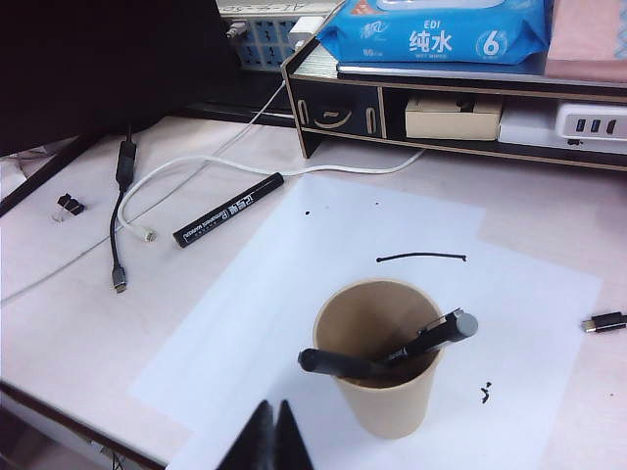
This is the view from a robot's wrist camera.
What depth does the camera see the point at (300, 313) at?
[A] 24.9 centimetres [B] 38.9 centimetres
B
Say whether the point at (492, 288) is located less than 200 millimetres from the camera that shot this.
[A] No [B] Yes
A
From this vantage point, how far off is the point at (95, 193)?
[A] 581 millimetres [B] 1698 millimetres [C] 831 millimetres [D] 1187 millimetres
A
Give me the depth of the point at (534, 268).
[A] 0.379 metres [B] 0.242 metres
A
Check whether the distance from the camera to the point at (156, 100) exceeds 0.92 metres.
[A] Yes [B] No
B
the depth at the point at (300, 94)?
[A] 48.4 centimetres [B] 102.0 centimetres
A
